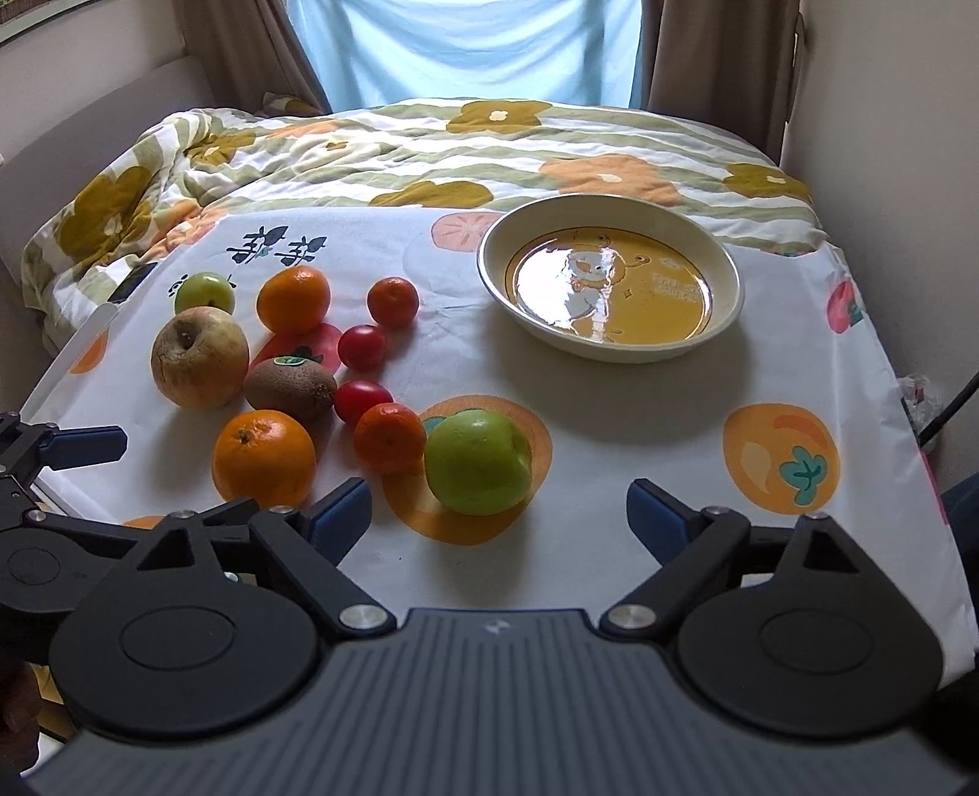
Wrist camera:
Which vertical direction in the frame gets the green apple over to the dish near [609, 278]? up
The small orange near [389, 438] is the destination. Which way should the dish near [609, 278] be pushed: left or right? left
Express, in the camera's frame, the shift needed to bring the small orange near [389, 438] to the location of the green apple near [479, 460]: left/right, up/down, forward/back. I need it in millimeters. right 48 millimetres, then down 6 millimetres, then back 28 millimetres
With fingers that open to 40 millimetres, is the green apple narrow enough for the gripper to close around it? nope
